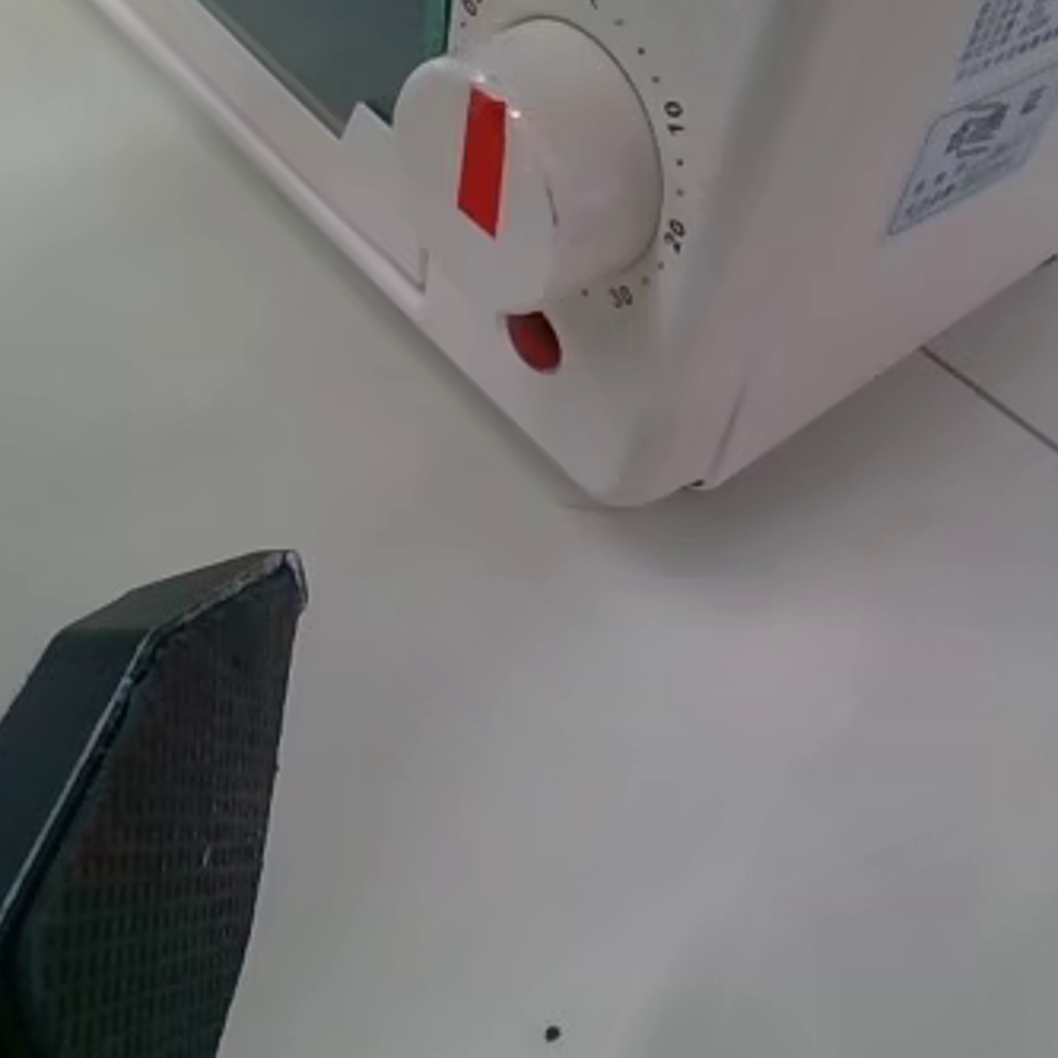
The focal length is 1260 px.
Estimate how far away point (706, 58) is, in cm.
15.7
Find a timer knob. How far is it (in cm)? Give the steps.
Position in the image: (529, 154)
Endpoints: (478, 44), (580, 288)
Apparent span = √((580 - 478)² + (288 - 44)²) = 264 px
Physical span ≈ 3.6 cm
Distance from the camera = focal length · physical span / apparent span = 1260 · 3.6 / 264 = 17.2 cm
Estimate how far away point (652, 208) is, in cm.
17.6
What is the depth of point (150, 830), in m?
0.071
